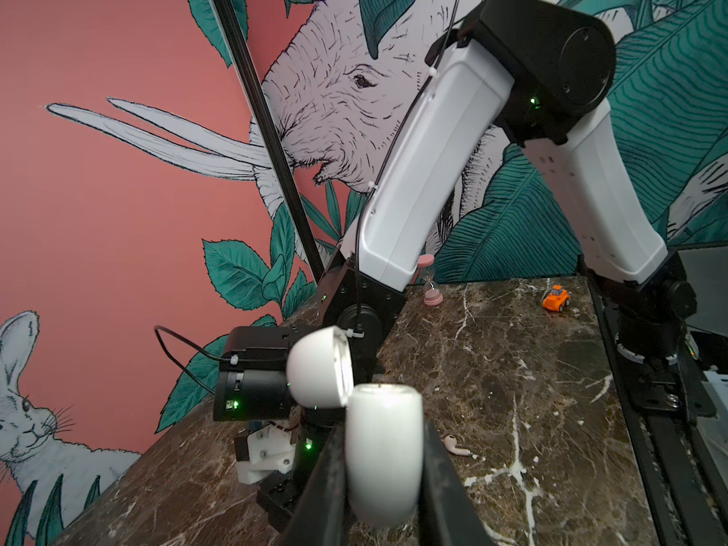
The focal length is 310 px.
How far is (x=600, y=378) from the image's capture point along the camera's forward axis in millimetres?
394

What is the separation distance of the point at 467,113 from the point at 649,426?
1.236 feet

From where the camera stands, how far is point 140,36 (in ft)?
2.114

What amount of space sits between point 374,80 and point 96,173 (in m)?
0.575

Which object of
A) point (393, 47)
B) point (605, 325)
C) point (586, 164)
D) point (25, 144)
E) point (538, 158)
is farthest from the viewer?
point (393, 47)

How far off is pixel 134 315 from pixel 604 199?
753 millimetres

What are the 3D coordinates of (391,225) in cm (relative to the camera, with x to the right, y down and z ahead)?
(2.1, -3.4, 23.5)

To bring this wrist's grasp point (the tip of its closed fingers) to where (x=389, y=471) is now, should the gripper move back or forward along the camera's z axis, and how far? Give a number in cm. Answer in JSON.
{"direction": "back", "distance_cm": 2.2}

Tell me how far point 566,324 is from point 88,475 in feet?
2.697

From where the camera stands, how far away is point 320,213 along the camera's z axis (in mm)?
943

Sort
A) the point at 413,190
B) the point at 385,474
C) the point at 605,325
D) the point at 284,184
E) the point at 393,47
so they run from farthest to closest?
1. the point at 284,184
2. the point at 393,47
3. the point at 605,325
4. the point at 413,190
5. the point at 385,474

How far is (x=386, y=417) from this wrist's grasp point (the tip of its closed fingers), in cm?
2.5

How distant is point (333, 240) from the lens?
96.5 cm

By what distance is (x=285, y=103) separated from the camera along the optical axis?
0.834m

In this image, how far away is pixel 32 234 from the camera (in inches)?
19.94

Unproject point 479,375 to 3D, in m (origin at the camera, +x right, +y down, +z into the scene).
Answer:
(0.180, 0.146, 0.467)

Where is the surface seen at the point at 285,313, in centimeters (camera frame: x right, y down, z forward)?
(-22.5, 10.8, 91.8)

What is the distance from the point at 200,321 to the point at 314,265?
1.267ft

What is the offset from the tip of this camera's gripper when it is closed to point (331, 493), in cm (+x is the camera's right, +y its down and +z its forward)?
(-1.2, -0.2, -2.6)

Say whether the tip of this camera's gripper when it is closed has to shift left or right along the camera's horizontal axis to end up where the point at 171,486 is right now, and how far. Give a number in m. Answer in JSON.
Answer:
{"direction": "left", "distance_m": 0.289}

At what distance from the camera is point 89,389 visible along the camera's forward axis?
549mm

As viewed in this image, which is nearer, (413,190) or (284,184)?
(413,190)

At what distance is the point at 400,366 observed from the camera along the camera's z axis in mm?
543

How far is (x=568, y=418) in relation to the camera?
1.194 ft

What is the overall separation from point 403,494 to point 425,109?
0.730ft

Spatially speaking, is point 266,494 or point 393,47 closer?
point 266,494

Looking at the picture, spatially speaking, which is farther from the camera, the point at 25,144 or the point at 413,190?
the point at 25,144
